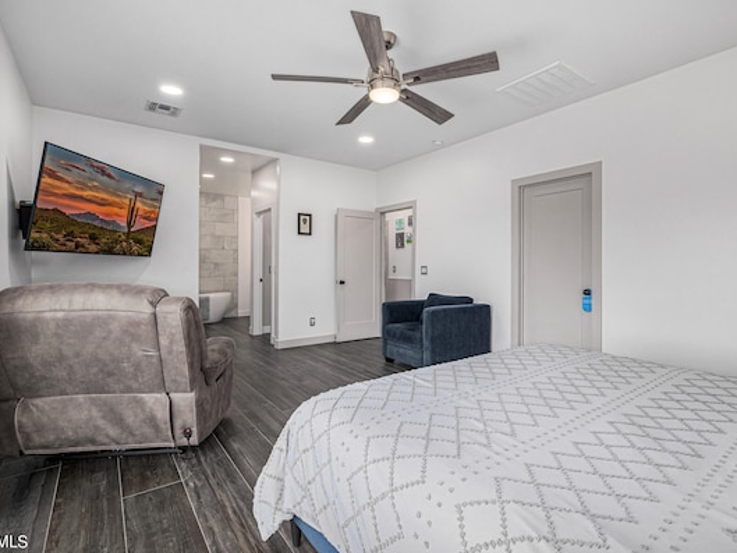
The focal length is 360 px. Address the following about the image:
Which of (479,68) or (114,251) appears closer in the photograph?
(479,68)

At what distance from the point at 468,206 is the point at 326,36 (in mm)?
2651

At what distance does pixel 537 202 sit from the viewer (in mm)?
3826

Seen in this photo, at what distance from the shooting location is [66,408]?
2.06 metres

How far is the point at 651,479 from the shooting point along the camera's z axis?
0.93 metres

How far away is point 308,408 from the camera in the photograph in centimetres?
147

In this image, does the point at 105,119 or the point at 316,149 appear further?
the point at 316,149

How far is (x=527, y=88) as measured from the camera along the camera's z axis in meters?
3.11

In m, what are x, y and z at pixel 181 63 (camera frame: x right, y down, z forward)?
(-1.45, -1.66, 2.84)

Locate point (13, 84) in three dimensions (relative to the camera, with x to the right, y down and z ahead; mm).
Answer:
(-2731, -1484, 2838)

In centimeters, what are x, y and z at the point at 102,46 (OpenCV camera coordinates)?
(-193, -168, 267)

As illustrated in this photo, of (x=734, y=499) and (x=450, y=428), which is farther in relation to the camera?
(x=450, y=428)

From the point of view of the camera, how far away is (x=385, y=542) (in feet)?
3.10

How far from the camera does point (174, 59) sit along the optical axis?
9.13 feet

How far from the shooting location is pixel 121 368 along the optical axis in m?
2.04

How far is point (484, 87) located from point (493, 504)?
3.22 meters

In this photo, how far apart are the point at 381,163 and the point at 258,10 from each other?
3.48m

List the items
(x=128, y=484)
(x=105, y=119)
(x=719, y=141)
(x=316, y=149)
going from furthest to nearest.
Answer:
(x=316, y=149)
(x=105, y=119)
(x=719, y=141)
(x=128, y=484)

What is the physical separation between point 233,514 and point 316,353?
315 cm

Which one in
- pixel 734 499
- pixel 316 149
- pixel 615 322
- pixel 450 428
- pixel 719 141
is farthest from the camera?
pixel 316 149

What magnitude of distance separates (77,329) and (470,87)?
3281mm

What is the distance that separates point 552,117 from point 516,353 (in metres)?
2.61

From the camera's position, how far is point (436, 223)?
4910mm
